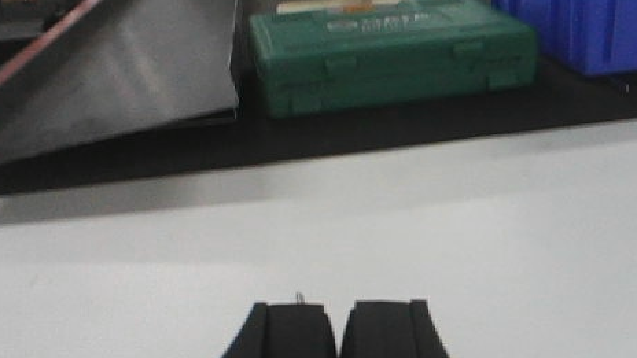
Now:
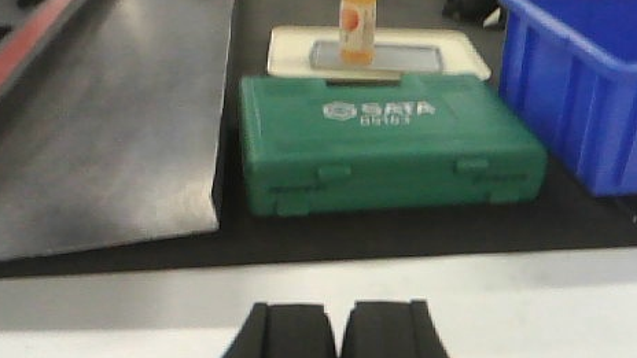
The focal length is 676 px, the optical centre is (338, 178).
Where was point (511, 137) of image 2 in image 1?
[503, 24]
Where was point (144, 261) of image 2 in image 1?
[175, 162]
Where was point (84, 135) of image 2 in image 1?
[111, 78]
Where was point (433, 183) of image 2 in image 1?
[434, 70]
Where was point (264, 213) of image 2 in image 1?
[280, 112]
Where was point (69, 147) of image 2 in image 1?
[98, 86]
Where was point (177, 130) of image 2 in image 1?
[195, 64]
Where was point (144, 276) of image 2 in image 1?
[176, 174]
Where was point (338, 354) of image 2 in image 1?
on the gripper
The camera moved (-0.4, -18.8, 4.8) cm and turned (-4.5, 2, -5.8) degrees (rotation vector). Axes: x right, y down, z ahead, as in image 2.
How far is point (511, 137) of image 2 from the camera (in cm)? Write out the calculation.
Same point in image 1: (503, 24)
Lens distortion: small
With the camera's turn undone = (503, 24) rotated by (4.5, -2, 5.8) degrees = (499, -15)
Disparity in y = -15 - 137 = -152 px
Pixels from centre = -15 - 178 = -193 px
Depth = (focal length × move down - pixels from centre × move ahead) / disparity = (676 × (-18.8) - (-193) × 4.8) / (-152) = (-12708.8 - (-926.4)) / (-152) = -11782.4 / (-152) = 77.5 cm
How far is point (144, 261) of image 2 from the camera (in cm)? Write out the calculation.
Same point in image 1: (175, 162)
Lens distortion: small
With the camera's turn undone = (175, 162) rotated by (4.5, -2, 5.8) degrees = (154, 90)
Disparity in y = 90 - 261 = -171 px
Pixels from centre = 90 - 178 = -88 px
Depth = (focal length × move down - pixels from centre × move ahead) / disparity = (676 × (-18.8) - (-88) × 4.8) / (-171) = (-12708.8 - (-422.4)) / (-171) = -12286.4 / (-171) = 71.9 cm
